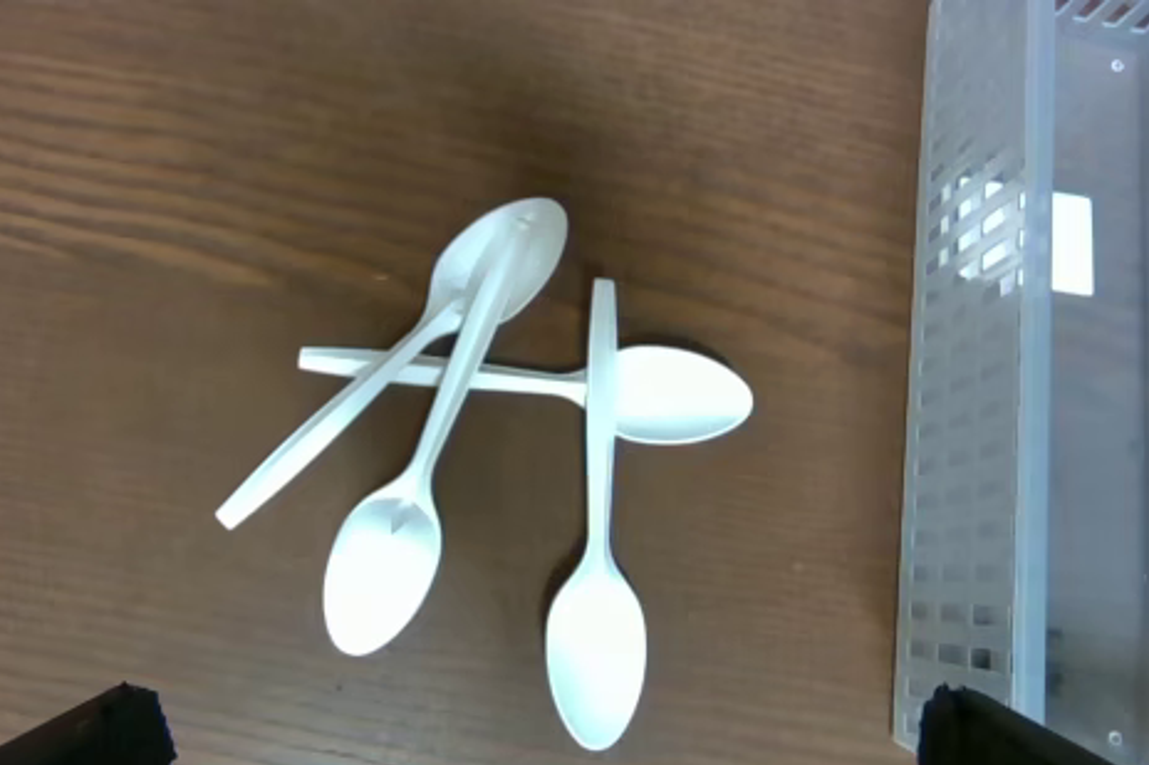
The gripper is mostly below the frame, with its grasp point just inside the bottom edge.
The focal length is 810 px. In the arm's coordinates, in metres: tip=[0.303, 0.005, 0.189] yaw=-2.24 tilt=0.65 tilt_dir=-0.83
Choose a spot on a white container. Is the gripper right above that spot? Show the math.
White container: pixel (1110, 568)
Spot straight below the gripper: (465, 642)
Gap right in the picture ≈ 0.256 m
Gap up in the picture ≈ 0.028 m
Picture right, in the arm's axes = (cos(yaw), sin(yaw)) = (cos(-2.24), sin(-2.24)) = (-0.620, -0.784)
Picture up, in the arm's axes = (-sin(yaw), cos(yaw)) = (0.784, -0.620)
Move = gap right * picture right + gap up * picture up = 0.256 * (-0.620, -0.784) + 0.028 * (0.784, -0.620) = (-0.137, -0.218) m
Target = tip + move = (0.303, 0.005) + (-0.137, -0.218) = (0.166, -0.213) m
Length of the move = sqrt((-0.137)^2 + (-0.218)^2) = 0.257 m
Lined up (within 0.02 m)? 0.257 >= 0.02, so no
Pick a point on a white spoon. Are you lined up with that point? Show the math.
White spoon: pixel (593, 620)
Spot straight below the gripper: (465, 642)
Gap right in the picture ≈ 0.045 m
Gap up in the picture ≈ 0.008 m
Picture right, in the arm's axes = (cos(yaw), sin(yaw)) = (cos(-2.24), sin(-2.24)) = (-0.620, -0.784)
Picture up, in the arm's axes = (-sin(yaw), cos(yaw)) = (0.784, -0.620)
Move = gap right * picture right + gap up * picture up = 0.045 * (-0.620, -0.784) + 0.008 * (0.784, -0.620) = (-0.022, -0.040) m
Target = tip + move = (0.303, 0.005) + (-0.022, -0.040) = (0.281, -0.035) m
Length of the move = sqrt((-0.022)^2 + (-0.040)^2) = 0.046 m
Lined up (within 0.02 m)? 0.046 >= 0.02, so no
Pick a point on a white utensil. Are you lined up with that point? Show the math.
White utensil: pixel (471, 251)
Spot straight below the gripper: (465, 642)
Gap right in the picture ≈ -0.001 m
Gap up in the picture ≈ 0.143 m
Picture right, in the arm's axes = (cos(yaw), sin(yaw)) = (cos(-2.24), sin(-2.24)) = (-0.620, -0.784)
Picture up, in the arm's axes = (-sin(yaw), cos(yaw)) = (0.784, -0.620)
Move = gap right * picture right + gap up * picture up = -0.001 * (-0.620, -0.784) + 0.143 * (0.784, -0.620) = (0.113, -0.088) m
Target = tip + move = (0.303, 0.005) + (0.113, -0.088) = (0.416, -0.083) m
Length of the move = sqrt(0.113^2 + (-0.088)^2) = 0.143 m
Lined up (within 0.02 m)? 0.143 >= 0.02, so no
